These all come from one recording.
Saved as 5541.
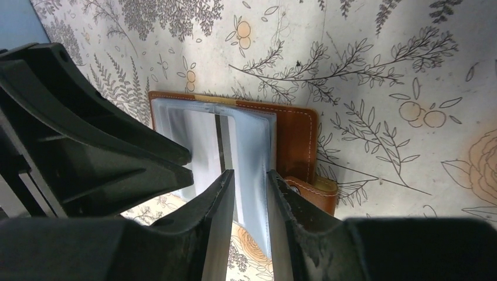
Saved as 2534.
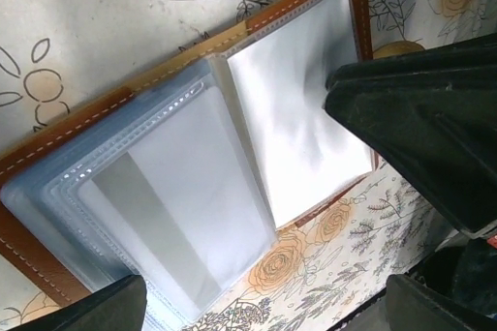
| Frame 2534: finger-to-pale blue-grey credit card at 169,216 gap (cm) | 4.0 |
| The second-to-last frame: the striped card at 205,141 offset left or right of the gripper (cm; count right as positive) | -3.4 |
